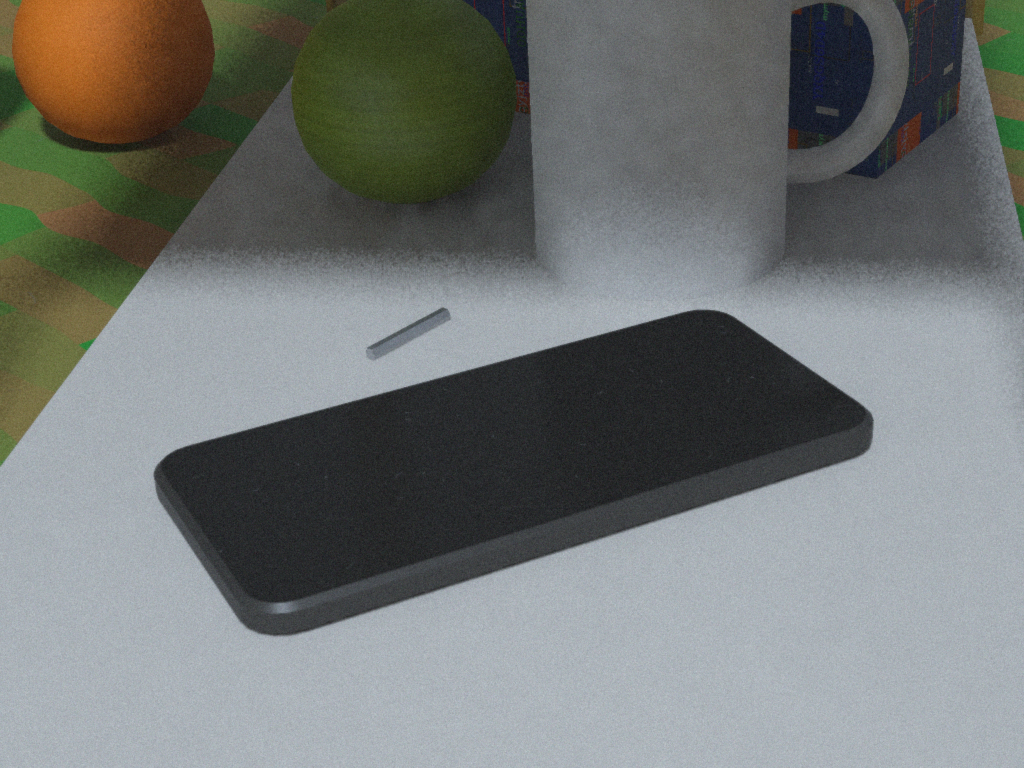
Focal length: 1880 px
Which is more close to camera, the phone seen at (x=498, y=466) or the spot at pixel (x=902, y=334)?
phone seen at (x=498, y=466)

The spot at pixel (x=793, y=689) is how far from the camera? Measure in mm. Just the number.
370

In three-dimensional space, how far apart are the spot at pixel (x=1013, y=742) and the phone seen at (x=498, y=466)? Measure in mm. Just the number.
136

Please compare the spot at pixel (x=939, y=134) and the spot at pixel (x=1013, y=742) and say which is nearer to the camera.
spot at pixel (x=1013, y=742)

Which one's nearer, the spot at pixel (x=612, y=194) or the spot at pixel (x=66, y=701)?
spot at pixel (x=66, y=701)

